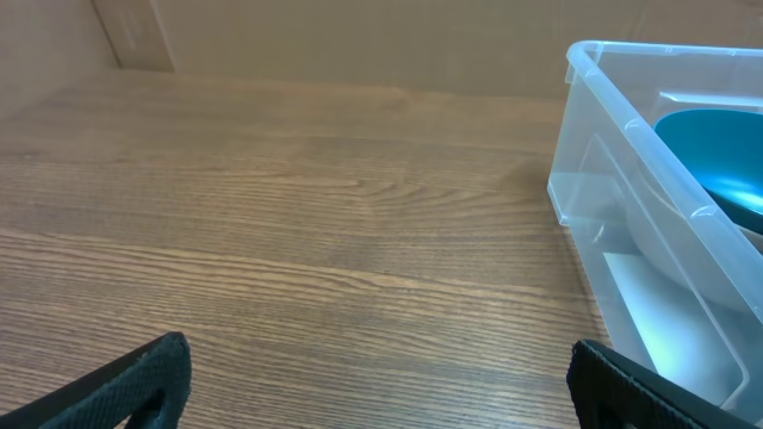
the container at (671, 310) from gripper fingertips:
280 mm
